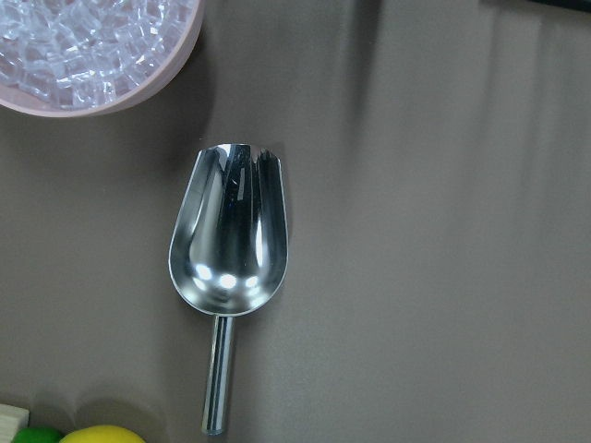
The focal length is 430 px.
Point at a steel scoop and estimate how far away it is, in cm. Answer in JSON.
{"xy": [228, 241], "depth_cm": 36.1}
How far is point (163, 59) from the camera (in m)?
0.318
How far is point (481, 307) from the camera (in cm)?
38.6
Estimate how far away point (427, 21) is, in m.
0.373
